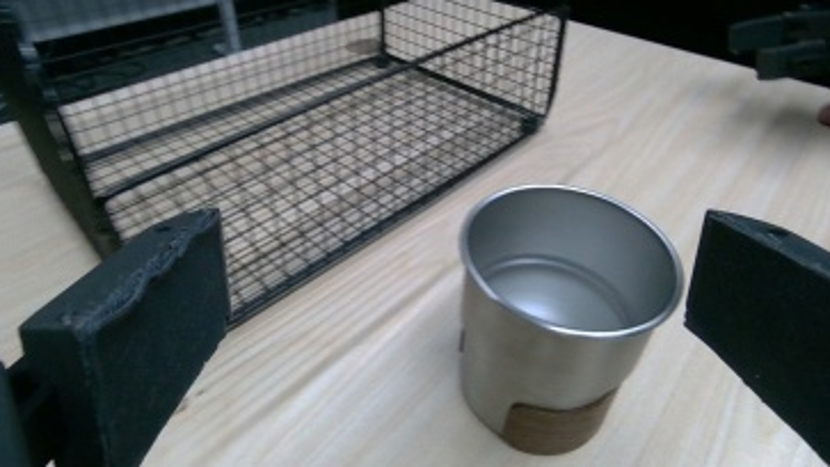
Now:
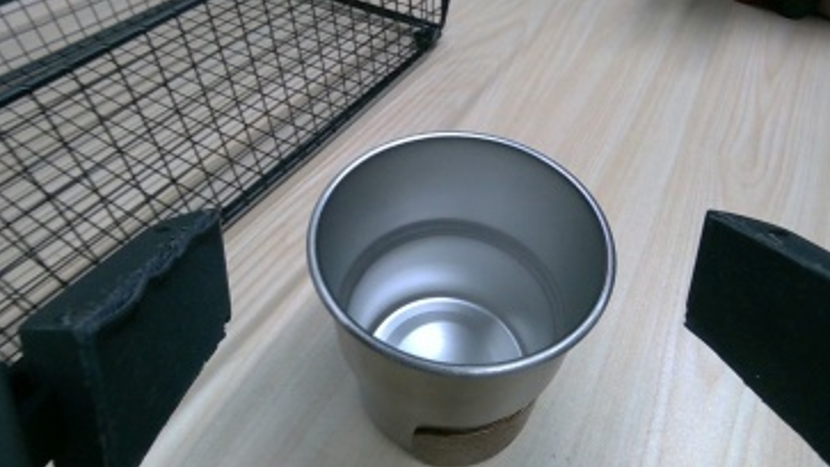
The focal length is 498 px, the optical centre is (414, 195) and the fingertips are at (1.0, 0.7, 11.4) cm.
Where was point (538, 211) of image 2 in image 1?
[622, 254]
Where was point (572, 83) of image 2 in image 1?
[657, 175]
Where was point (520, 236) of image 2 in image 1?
[605, 275]
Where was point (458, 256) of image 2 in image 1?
[553, 285]
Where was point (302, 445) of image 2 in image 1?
[413, 415]
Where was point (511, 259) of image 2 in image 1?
[595, 294]
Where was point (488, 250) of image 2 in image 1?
[577, 285]
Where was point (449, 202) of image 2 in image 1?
[553, 240]
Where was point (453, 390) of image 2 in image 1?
[552, 352]
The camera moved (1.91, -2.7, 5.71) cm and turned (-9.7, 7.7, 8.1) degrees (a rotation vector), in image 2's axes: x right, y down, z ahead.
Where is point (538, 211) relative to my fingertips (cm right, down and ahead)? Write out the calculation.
In image 1: (622, 254)
Lens distortion: small
With the camera's turn undone = (622, 254) rotated by (9.7, -7.7, -8.1) degrees = (547, 145)
Shift in y = 145 − 211 = -66 px
Pixels from centre = 145 − 195 = -50 px
Depth = (focal length × move down − pixels from centre × move ahead) / shift = (498 × (-2.7) − (-50) × 5.71) / (-66) = (-1344.6 − (-285.5)) / (-66) = -1059.1 / (-66) = 16.0 cm
Right of the camera = (x − centre x) × depth / focal length = (538 − 414) × 16.0 / 498 = 4.0 cm
Down from the camera = (y − centre y) × depth / focal length = (211 − 195) × 16.0 / 498 = 0.5 cm
Offset = (right, down, depth) − fingertips = (4.0, 0.5, 16.0) − (1.0, 0.7, 11.4) = (3.0, -0.2, 4.6) cm
Between the fingers? no
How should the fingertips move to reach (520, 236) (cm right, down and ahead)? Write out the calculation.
In image 1: (605, 275)
Lens distortion: small
With the camera's turn undone = (605, 275) rotated by (9.7, -7.7, -8.1) degrees = (533, 167)
Shift in y = 167 − 236 = -69 px
Pixels from centre = 167 − 195 = -28 px
Depth = (focal length × move down − pixels from centre × move ahead) / shift = (498 × (-2.7) − (-28) × 5.71) / (-69) = (-1344.6 − (-159.88)) / (-69) = -1184.72 / (-69) = 17.2 cm
Right of the camera = (x − centre x) × depth / focal length = (520 − 414) × 17.2 / 498 = 3.7 cm
Down from the camera = (y − centre y) × depth / focal length = (236 − 195) × 17.2 / 498 = 1.4 cm
Offset = (right, down, depth) − fingertips = (3.7, 1.4, 17.2) − (1.0, 0.7, 11.4) = (2.7, 0.7, 5.8) cm
Between the fingers? no
